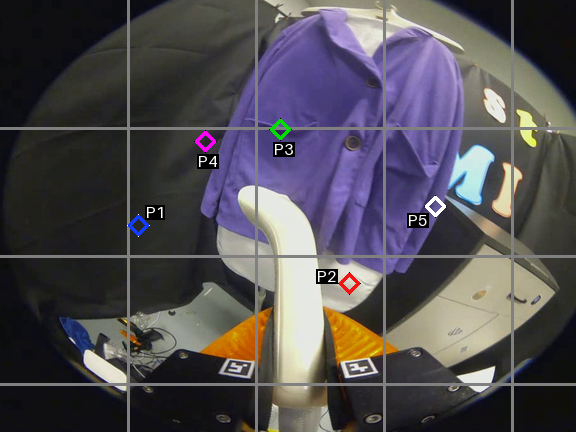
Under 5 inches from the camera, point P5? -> No
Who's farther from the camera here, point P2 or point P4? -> point P4
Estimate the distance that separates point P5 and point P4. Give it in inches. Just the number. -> 33.3
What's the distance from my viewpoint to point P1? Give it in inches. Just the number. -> 27.5
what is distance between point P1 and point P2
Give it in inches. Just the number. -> 32.8
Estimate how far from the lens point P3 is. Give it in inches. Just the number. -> 11.2
